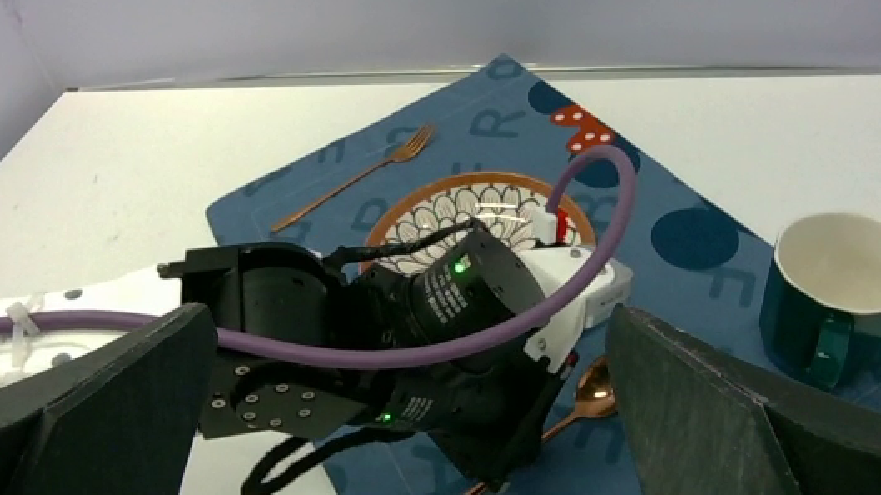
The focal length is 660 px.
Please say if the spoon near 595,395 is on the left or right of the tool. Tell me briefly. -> Right, judging by the image.
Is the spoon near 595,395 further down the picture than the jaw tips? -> Yes.
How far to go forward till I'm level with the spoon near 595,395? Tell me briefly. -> Something like 14.0 cm.
